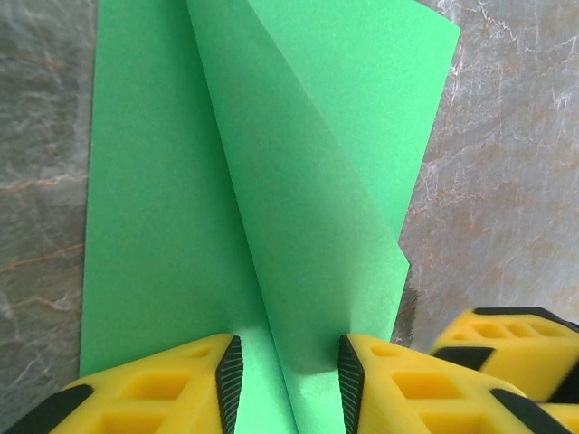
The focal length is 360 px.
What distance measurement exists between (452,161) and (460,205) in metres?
0.024

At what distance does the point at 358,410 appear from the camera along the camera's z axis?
74 millimetres

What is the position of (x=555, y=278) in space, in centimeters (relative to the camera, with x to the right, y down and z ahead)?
(23.7, 5.4, 30.9)

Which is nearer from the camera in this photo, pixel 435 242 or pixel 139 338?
pixel 139 338

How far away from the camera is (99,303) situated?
2.72 inches

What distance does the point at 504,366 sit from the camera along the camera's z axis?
13.0 cm

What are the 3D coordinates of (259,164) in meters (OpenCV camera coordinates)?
(-0.006, -0.012, 0.079)

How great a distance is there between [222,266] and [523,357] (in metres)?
0.119

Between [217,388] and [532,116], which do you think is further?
[532,116]

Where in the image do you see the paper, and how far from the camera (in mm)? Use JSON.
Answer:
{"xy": [172, 181], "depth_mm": 72}

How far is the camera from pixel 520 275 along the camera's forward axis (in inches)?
9.44

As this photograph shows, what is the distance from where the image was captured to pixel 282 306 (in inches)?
3.71

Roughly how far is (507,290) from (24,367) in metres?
0.254

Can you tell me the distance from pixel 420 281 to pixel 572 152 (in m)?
0.186

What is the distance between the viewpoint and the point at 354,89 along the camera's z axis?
0.097m

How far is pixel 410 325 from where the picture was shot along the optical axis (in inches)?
6.10

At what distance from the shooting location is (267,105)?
0.246 feet

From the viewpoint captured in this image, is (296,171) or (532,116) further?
(532,116)
